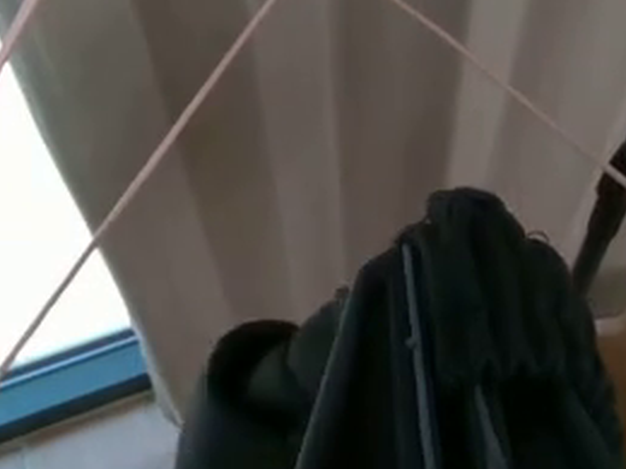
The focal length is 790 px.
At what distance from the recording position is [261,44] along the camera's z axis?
28.30 inches

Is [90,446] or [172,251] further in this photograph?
[90,446]

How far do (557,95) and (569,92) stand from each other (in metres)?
0.015

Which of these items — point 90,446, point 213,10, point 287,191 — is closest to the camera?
point 213,10

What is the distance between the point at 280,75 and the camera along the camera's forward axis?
76.0 centimetres

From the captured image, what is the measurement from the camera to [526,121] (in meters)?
1.009

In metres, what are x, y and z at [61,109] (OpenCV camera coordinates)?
(-0.211, -0.105, 0.697)

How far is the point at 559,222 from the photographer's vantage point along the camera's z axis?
1146 millimetres

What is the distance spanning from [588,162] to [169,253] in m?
0.563

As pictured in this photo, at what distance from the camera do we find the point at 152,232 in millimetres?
858

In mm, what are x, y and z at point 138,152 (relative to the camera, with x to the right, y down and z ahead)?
(-166, -77, 781)

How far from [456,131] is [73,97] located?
1.394 feet

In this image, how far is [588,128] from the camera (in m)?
1.004

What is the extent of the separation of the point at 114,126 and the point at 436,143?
373mm

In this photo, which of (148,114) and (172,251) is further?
(172,251)

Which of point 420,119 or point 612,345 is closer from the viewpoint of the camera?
point 420,119

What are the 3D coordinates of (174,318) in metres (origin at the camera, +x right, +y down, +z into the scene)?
(-0.167, 0.104, 0.970)

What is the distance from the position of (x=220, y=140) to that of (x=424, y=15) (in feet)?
0.776

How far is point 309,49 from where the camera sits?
766mm

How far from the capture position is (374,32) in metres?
0.796

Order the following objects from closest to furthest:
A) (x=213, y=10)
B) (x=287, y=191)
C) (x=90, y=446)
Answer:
(x=213, y=10) → (x=287, y=191) → (x=90, y=446)

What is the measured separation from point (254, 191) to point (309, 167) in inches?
2.80

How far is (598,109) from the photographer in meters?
0.978
